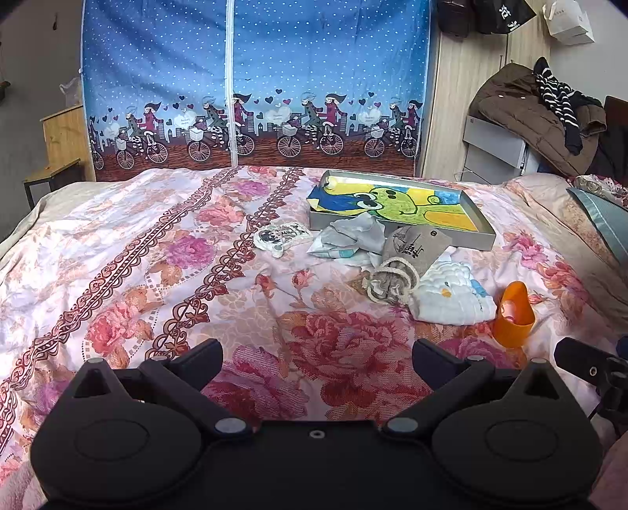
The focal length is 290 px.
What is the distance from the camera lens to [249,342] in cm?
30.4

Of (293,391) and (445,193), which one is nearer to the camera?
(293,391)

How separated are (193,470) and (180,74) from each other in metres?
1.358

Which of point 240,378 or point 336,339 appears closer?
point 240,378

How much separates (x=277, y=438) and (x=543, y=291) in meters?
0.451

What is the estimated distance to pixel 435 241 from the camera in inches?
13.70

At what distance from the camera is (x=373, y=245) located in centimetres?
42.5

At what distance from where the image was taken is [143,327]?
31.3 centimetres

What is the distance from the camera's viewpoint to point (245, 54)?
935 millimetres

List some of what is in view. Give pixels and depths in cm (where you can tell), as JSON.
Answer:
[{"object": "wooden side table", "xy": [52, 171]}, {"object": "crumpled grey-white cloth", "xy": [349, 239]}, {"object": "blue fabric wardrobe", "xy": [255, 86], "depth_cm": 102.9}, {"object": "white quilted cloth", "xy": [451, 300], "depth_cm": 31.2}, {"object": "cabinet", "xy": [494, 142], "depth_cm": 99.5}, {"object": "shallow grey tray", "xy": [481, 218]}]

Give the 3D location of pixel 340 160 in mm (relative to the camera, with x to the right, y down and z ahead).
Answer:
(109, -507, 1295)

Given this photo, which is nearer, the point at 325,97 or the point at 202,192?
the point at 202,192

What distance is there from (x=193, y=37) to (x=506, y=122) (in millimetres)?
1311

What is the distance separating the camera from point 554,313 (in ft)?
0.973

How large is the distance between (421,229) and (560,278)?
0.282 metres

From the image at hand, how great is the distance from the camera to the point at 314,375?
0.271 meters

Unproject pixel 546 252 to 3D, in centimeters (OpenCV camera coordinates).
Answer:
(44.9, -3.4, 44.6)

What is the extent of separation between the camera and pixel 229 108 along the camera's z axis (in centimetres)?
106.2
